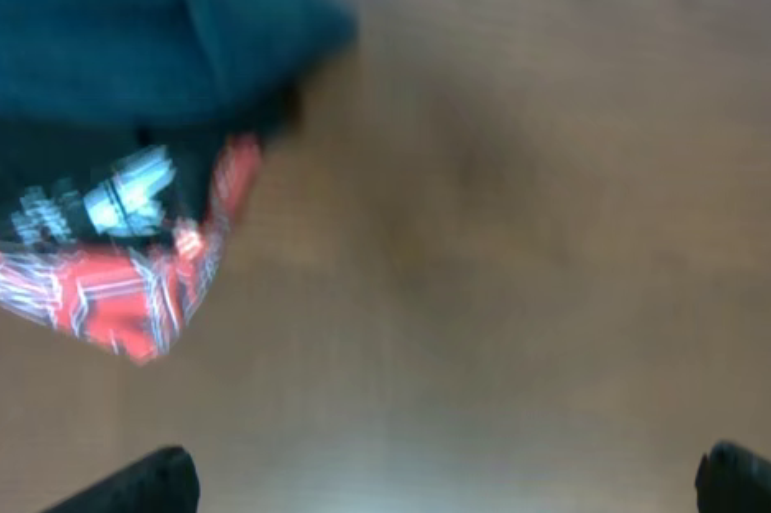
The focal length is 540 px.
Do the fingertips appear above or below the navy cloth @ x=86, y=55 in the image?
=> The fingertips appear below the navy cloth @ x=86, y=55 in the image.
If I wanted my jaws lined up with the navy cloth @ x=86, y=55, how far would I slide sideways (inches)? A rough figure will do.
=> About 7 inches left.
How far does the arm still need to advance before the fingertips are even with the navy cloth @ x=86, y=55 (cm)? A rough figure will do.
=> Roughly 23 centimeters.
